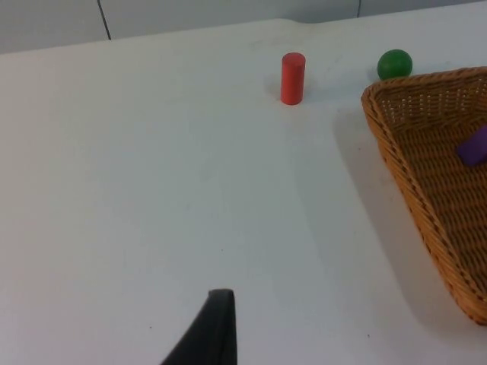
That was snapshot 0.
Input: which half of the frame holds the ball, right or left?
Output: Right
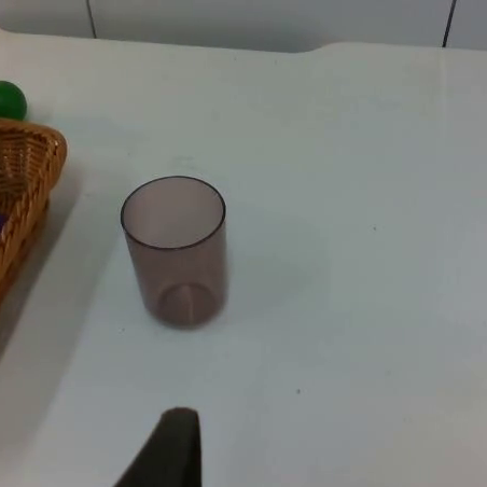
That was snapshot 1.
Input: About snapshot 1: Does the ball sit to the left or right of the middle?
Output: Left
